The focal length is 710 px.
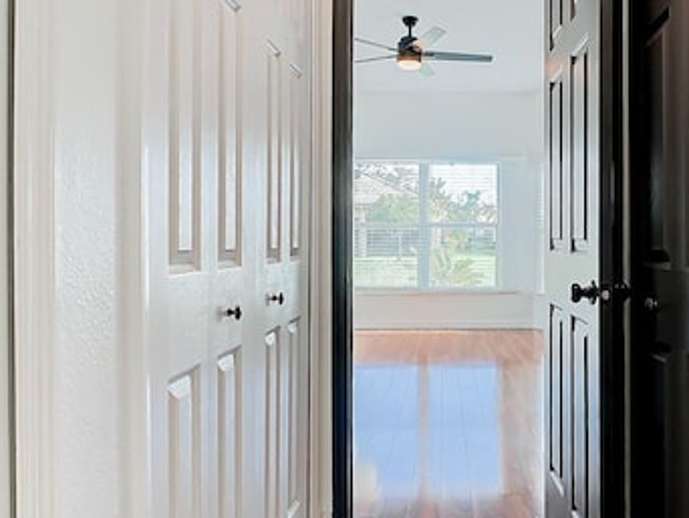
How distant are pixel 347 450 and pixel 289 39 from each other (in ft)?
4.89

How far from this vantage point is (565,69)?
218 cm

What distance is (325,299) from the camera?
264 centimetres

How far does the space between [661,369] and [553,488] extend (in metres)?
0.86

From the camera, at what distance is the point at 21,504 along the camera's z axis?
0.96m

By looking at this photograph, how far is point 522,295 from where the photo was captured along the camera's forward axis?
8.37 meters

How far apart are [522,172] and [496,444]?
516 centimetres

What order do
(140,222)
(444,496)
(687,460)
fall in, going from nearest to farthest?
(140,222) < (687,460) < (444,496)

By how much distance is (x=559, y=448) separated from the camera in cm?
226

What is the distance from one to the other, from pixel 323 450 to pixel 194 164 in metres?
1.51

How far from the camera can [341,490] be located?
2674 millimetres

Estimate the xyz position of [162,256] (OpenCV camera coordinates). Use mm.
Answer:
(-305, -5, 1280)

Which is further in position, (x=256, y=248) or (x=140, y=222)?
(x=256, y=248)

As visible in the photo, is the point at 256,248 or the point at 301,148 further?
the point at 301,148

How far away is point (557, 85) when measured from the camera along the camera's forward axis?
2330 mm

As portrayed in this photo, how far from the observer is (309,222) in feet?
8.28

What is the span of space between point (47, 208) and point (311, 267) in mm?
1627

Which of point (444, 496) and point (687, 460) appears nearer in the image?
point (687, 460)

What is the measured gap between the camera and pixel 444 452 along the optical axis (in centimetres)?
355

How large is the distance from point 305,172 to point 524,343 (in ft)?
17.4

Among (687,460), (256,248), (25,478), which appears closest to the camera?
(25,478)

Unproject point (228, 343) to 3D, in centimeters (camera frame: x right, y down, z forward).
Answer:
(-25, 19, 166)

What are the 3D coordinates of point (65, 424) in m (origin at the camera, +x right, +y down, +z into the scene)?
(-0.35, 0.21, 0.98)
